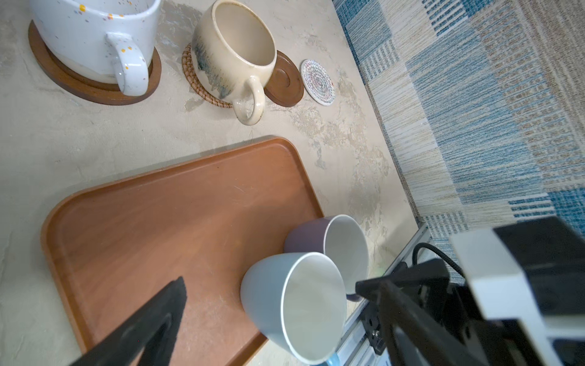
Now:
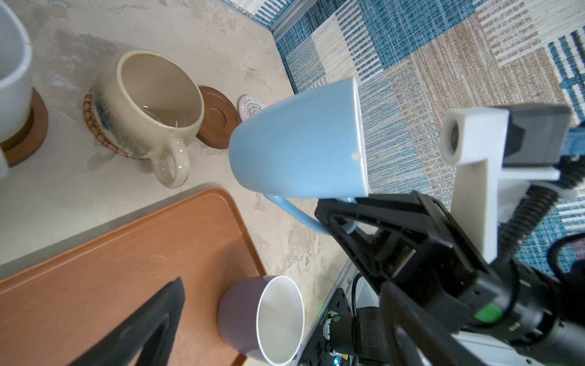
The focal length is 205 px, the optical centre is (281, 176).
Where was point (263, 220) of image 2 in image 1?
[323, 178]
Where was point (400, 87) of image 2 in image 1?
[492, 34]
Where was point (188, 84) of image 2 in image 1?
[264, 32]
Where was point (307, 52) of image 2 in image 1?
[371, 15]
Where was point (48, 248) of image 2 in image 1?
[163, 163]
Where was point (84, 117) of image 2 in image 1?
[182, 69]
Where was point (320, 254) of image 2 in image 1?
[381, 224]
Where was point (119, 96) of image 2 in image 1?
[213, 35]
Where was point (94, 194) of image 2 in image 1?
[191, 129]
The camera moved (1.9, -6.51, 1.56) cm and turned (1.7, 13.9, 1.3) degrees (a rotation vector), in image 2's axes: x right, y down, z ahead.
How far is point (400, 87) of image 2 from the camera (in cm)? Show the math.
Match in image 1: (492, 34)
Lens distortion: small, but non-square pixels can throw off triangulation
Depth by eye ≈ 53.9 cm
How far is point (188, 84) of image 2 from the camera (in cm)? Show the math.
Match in image 1: (264, 32)
Lens distortion: small, but non-square pixels can throw off triangulation
Depth by eye ≈ 24.6 cm
